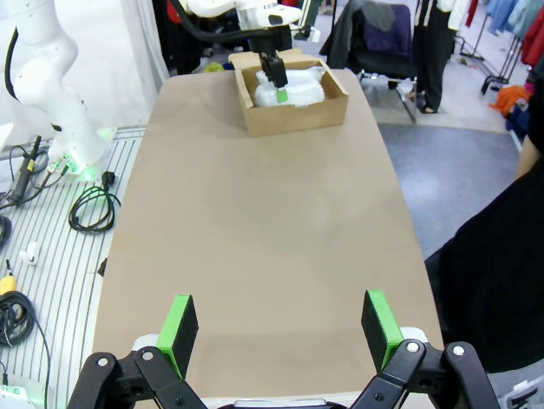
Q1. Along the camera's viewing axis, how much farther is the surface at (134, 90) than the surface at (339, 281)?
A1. 127 centimeters.

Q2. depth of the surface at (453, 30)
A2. 171 centimeters.

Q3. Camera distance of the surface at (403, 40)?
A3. 206 centimeters.

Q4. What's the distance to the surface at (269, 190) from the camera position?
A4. 64 centimeters.

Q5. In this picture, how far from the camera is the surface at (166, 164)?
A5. 69 centimeters.

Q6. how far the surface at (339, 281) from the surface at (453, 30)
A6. 212 centimeters.

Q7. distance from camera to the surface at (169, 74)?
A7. 245 centimeters.

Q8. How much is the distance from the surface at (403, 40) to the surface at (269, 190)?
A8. 213 centimeters.

